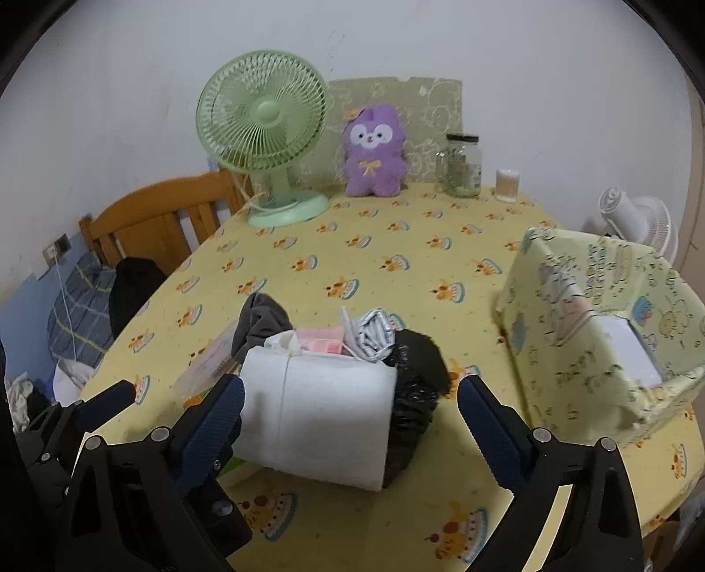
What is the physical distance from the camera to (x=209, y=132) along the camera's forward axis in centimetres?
31.4

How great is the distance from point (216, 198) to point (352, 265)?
564mm

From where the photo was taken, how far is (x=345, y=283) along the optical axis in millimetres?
309

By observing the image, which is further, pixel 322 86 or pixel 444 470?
pixel 322 86

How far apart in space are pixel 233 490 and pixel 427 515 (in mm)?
124

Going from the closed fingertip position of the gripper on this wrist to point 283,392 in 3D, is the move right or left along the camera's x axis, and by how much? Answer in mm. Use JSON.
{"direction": "left", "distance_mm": 36}

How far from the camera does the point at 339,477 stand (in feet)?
0.38

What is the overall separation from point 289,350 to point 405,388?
7.2 cm

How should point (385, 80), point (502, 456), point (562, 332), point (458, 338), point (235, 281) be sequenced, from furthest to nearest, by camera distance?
point (385, 80) → point (235, 281) → point (458, 338) → point (562, 332) → point (502, 456)

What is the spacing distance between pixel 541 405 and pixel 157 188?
992 mm

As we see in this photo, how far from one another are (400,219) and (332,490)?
0.41 meters

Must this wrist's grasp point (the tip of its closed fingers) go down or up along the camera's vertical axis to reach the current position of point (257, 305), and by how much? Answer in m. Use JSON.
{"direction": "up", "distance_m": 0.034}

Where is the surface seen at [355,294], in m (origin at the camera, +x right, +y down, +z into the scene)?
(0.005, -0.008, 0.292)

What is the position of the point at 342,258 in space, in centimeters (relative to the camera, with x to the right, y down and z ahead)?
(-1.0, -5.6, 35.4)

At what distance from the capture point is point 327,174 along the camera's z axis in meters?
0.64

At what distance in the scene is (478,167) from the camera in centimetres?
47.7

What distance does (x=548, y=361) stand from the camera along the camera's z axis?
5.15 inches

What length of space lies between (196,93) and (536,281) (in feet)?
2.79

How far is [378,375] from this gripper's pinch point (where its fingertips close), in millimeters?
18

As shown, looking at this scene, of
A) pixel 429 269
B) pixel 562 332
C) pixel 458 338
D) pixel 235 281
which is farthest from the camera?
pixel 235 281

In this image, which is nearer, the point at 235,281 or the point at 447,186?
the point at 235,281

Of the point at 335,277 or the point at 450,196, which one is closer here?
the point at 335,277

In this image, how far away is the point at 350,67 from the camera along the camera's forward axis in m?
0.46

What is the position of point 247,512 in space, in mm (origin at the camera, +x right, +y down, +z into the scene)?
(-65, 134, 125)

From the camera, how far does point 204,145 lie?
32.5 centimetres

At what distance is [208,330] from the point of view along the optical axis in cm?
26.8

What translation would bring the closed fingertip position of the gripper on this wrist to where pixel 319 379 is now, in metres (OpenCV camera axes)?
(-0.017, 0.004, 0.008)
